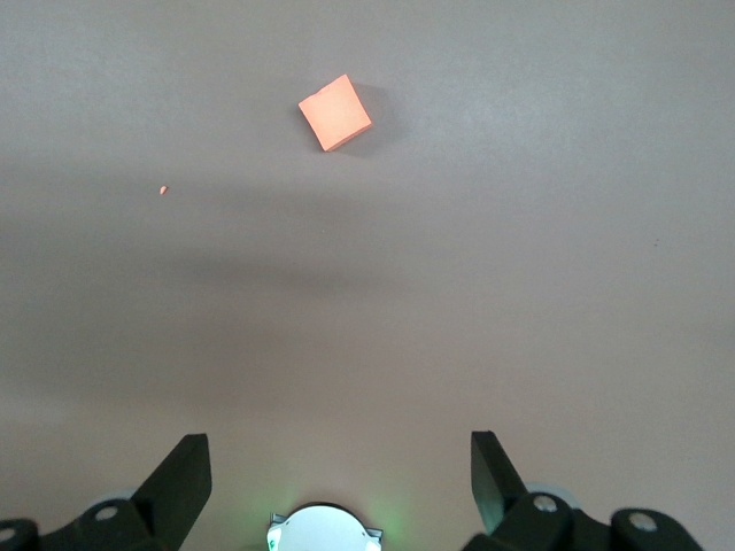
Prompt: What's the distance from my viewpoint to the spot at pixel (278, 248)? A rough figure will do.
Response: 0.61 m

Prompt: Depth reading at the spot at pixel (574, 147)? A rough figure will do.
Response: 0.54 m

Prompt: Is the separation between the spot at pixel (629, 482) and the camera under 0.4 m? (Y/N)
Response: N

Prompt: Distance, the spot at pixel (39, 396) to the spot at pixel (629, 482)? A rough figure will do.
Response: 0.93 m

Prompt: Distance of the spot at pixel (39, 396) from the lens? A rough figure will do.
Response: 0.70 m

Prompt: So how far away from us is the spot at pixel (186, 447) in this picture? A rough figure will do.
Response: 0.14 m

